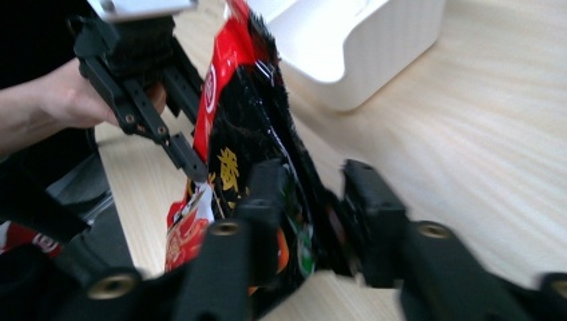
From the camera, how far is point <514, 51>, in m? About 0.243 m.
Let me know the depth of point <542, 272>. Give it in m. About 0.167 m.
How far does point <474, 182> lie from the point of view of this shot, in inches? About 8.0 in.
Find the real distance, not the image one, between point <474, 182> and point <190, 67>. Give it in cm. About 23.8 cm.
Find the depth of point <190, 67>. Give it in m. About 0.247 m.
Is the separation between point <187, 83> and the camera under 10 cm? No.
